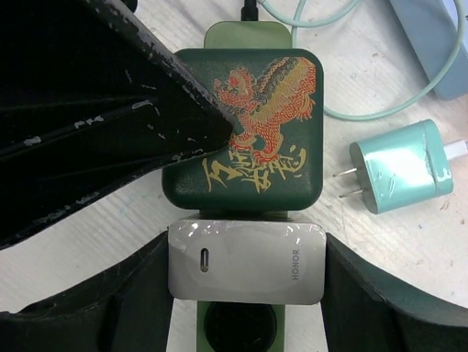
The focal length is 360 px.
Query: If a loop walks image rows from top to bottom, which of the light green socket strip @ <226, 35> or the white plug @ <223, 260> does it hit first?
Result: the light green socket strip
Query: If pixels are streamed from the bottom row upward, does the light green socket strip @ <226, 35> arrive before the white plug @ <223, 260>?
Result: no
